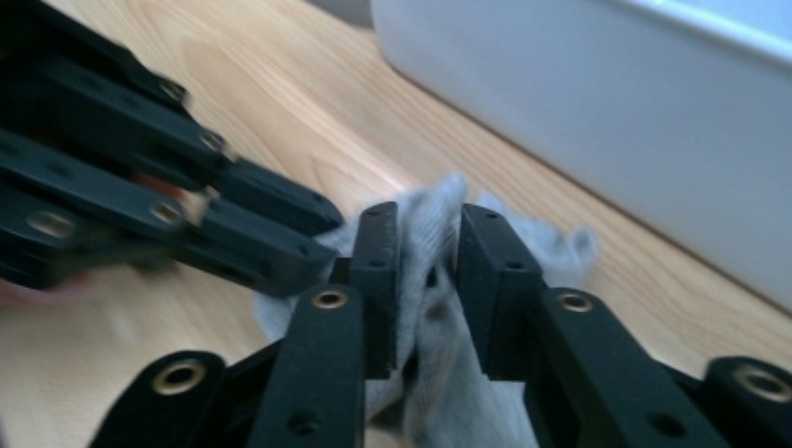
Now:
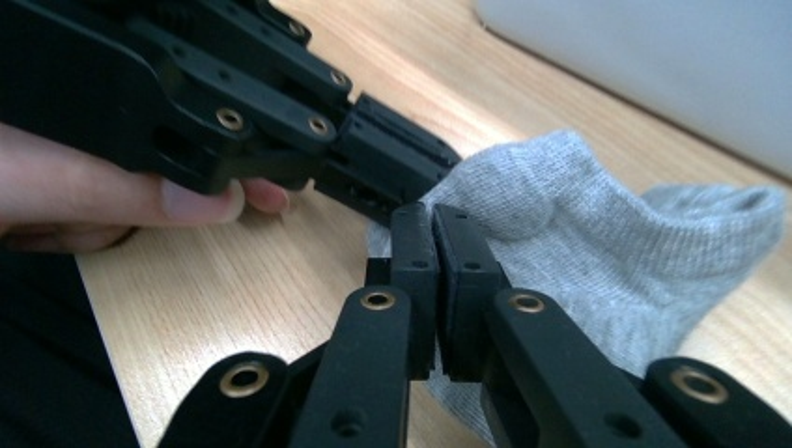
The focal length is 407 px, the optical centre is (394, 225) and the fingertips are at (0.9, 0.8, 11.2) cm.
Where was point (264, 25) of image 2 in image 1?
[130, 94]
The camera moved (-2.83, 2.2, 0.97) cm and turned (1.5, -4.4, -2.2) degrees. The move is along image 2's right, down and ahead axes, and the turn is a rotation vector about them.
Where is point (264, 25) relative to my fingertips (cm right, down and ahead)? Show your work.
Same point in image 1: (130, 94)
Lens distortion: small
With the camera's turn undone = (130, 94) rotated by (-1.5, 4.4, 2.2) degrees = (179, 102)
Disparity in x = 179 − 264 = -85 px
Pixels from centre = 179 − 394 = -215 px
Depth = (focal length × move right − pixels from centre × move ahead) ÷ disparity = (407 × (-2.83) − (-215) × 0.97) ÷ (-85) = (-1151.81 − (-208.55)) ÷ (-85) = -943.26 ÷ (-85) = 11.1 cm
Right of the camera = (x − centre x) × depth ÷ focal length = (264 − 394) × 11.1 ÷ 407 = -3.5 cm
Down from the camera = (y − centre y) × depth ÷ focal length = (25 − 225) × 11.1 ÷ 407 = -5.5 cm
Offset = (right, down, depth) − fingertips = (-3.5, -5.5, 11.1) − (0.9, 0.8, 11.2) = (-4.4, -6.3, -0.1) cm
Between the fingers? no
